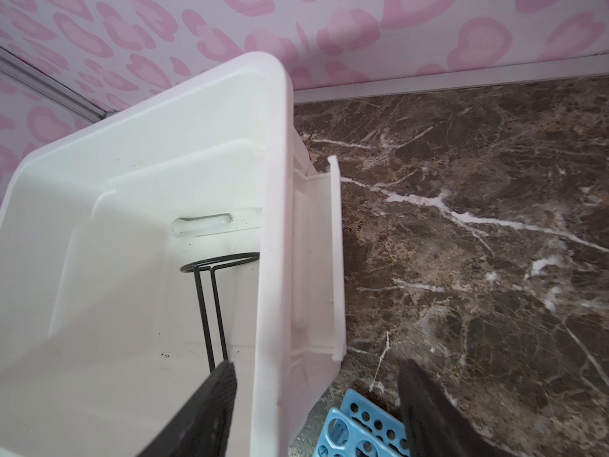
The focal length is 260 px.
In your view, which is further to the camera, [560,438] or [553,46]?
[553,46]

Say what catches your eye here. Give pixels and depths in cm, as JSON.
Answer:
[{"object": "white pestle", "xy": [201, 226], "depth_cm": 37.5}]

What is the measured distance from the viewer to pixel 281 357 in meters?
0.11

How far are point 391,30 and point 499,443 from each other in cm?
37.2

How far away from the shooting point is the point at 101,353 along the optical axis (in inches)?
12.75

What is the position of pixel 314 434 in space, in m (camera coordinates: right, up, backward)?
(0.010, -0.192, -0.253)

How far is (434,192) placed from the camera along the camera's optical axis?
0.26 metres

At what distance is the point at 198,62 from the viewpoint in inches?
15.67

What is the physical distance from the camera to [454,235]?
0.790ft

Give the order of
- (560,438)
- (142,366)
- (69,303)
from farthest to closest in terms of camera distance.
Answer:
(142,366) > (69,303) > (560,438)

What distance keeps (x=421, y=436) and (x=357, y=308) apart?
196 millimetres

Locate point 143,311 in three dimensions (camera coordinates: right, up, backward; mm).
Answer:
(-228, -111, -374)

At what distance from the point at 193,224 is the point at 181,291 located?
0.09 m

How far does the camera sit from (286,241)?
12.2 centimetres

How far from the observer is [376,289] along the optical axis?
260mm

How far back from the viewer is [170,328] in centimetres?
36.9

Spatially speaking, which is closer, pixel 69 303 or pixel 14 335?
pixel 14 335

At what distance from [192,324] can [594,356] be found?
0.41 m
